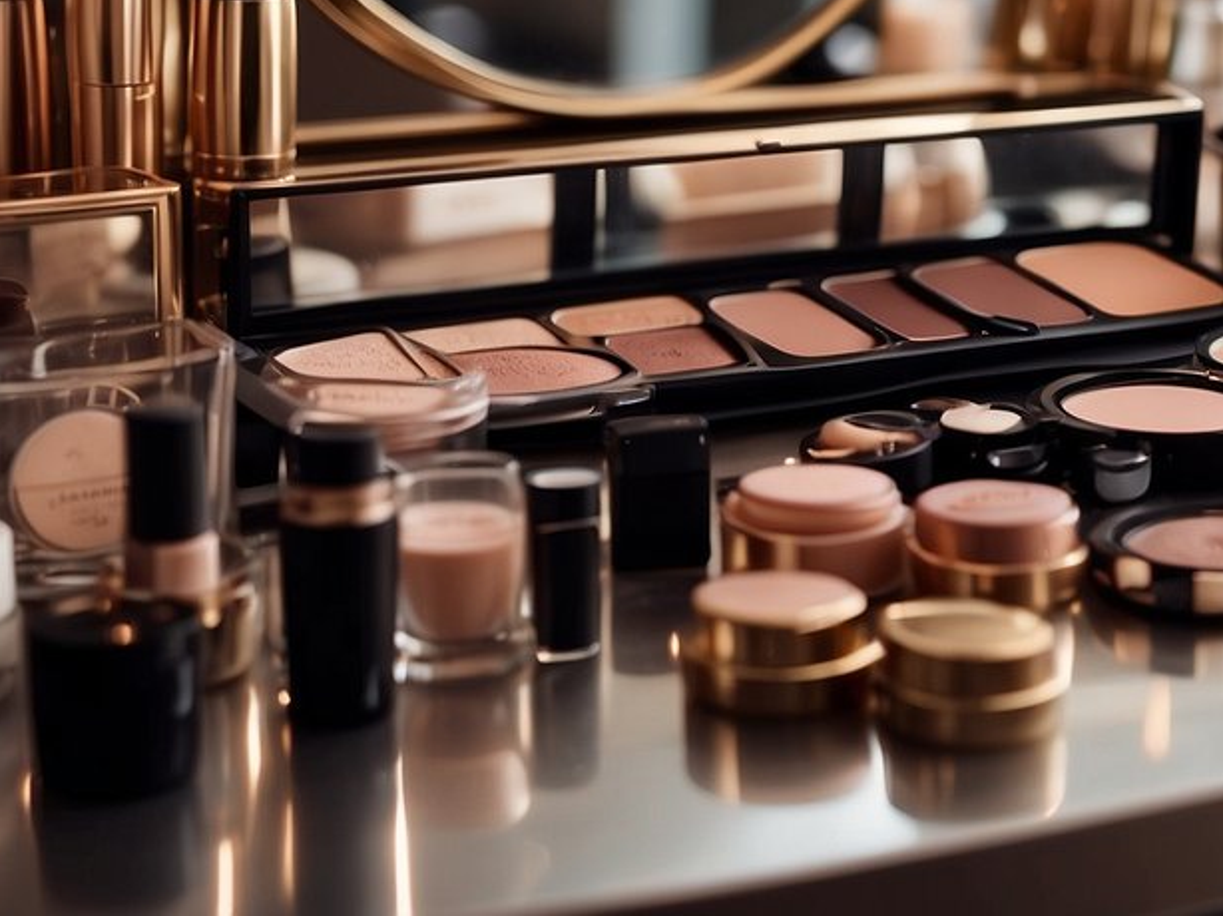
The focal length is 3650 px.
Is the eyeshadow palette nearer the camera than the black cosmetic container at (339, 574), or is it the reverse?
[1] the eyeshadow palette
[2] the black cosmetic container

[2]

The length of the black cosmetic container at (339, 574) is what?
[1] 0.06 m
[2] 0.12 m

[1]

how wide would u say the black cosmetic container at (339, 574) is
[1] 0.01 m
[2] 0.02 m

[2]

